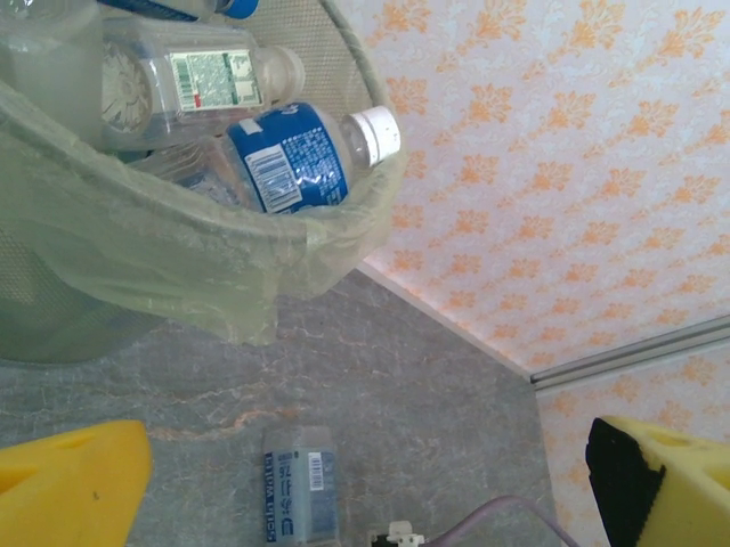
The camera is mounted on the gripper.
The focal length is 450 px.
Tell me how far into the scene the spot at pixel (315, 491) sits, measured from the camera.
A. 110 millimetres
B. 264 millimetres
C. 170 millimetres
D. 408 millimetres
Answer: D. 408 millimetres
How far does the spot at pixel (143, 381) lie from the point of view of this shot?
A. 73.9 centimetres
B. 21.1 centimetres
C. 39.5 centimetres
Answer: C. 39.5 centimetres
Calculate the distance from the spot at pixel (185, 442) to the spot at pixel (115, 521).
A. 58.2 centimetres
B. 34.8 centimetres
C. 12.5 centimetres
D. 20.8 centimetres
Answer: B. 34.8 centimetres
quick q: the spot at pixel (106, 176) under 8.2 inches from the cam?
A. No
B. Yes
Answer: B. Yes
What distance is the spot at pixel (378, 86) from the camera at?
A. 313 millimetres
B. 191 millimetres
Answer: A. 313 millimetres
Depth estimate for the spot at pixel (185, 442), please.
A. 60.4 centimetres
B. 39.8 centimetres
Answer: B. 39.8 centimetres
